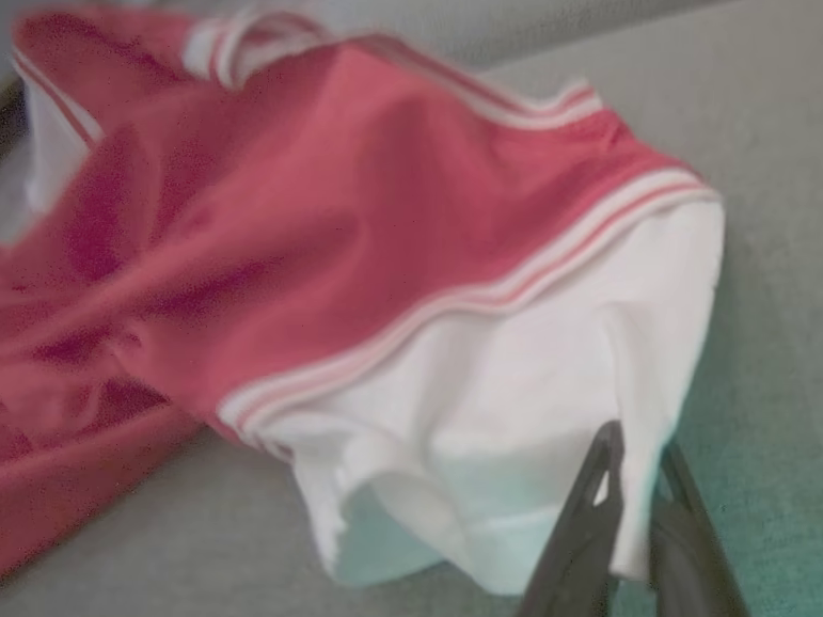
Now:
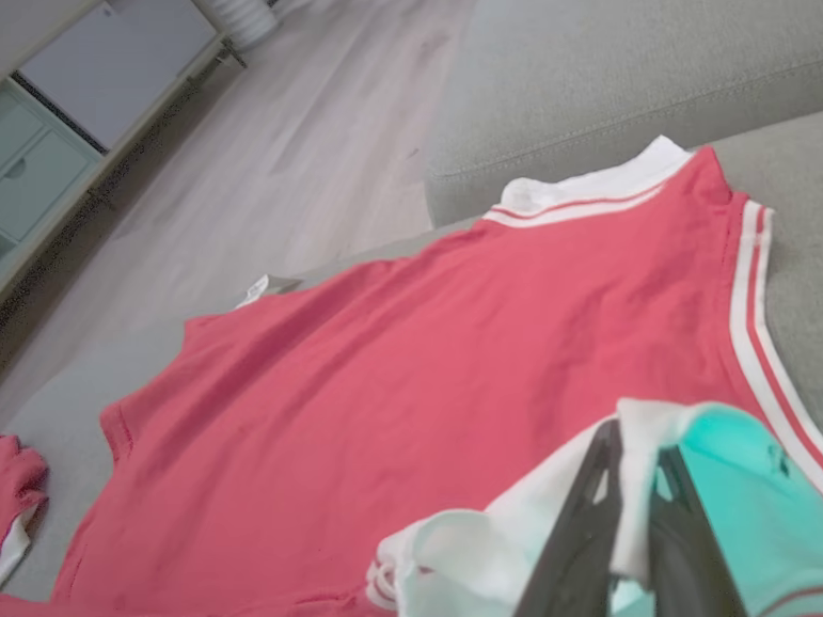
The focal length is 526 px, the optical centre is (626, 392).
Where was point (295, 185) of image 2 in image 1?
hidden
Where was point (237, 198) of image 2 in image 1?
hidden
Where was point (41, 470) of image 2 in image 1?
out of view
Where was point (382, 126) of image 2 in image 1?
hidden
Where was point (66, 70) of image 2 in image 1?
out of view
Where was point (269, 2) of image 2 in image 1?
out of view
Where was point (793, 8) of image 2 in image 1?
out of view
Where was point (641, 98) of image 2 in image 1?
[529, 2]
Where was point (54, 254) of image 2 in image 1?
out of view
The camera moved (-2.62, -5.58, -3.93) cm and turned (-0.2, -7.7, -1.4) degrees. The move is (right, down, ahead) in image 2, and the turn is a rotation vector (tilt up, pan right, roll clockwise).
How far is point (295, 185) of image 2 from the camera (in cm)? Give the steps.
In image 1: hidden, so can't triangulate
Depth ≈ 145.9 cm
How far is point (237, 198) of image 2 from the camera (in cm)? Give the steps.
In image 1: hidden, so can't triangulate
Depth ≈ 155.5 cm
